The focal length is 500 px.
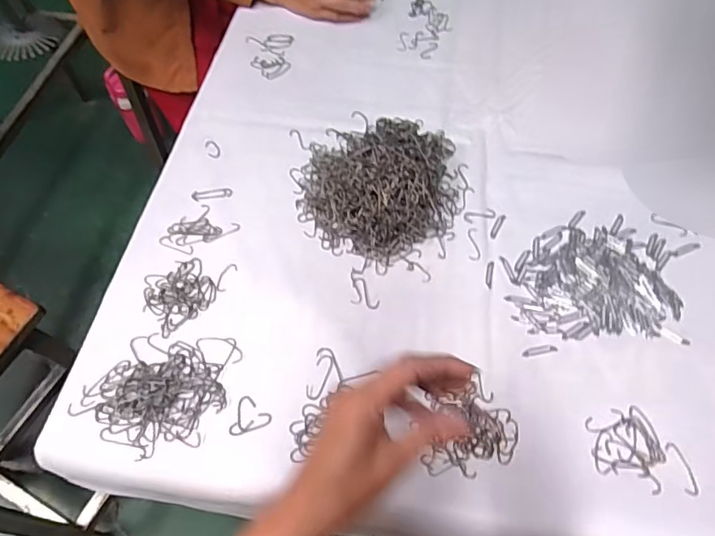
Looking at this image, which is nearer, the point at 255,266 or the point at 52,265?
the point at 255,266

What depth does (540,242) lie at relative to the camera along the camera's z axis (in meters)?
0.531

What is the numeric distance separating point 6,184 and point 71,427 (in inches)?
50.31

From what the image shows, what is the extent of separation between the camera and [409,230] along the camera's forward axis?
0.532 metres

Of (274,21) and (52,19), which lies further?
(52,19)

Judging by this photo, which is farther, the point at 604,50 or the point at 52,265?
the point at 52,265

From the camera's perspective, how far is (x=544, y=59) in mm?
663

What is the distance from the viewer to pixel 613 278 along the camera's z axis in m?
0.501

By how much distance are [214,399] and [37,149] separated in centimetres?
144.4

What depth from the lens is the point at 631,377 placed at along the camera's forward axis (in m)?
0.459

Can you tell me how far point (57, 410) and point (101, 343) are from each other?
2.68 inches

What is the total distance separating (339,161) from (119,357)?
0.304 metres

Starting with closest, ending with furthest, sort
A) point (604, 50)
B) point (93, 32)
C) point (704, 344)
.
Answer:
point (704, 344)
point (604, 50)
point (93, 32)

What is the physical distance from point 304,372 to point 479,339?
0.170 metres

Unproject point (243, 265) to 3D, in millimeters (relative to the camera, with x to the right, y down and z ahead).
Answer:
(-121, -3, 530)

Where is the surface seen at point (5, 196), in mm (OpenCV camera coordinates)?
(-995, -201, 1419)

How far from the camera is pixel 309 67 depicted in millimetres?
681

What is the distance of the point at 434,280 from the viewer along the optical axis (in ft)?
1.687

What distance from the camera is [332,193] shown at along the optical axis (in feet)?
1.789

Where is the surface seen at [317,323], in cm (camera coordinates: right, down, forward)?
(-3.9, 5.5, 49.3)

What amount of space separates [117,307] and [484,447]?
1.239 feet

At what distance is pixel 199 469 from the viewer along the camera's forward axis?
43.0 centimetres

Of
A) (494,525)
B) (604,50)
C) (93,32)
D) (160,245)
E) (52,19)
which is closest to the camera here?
(494,525)
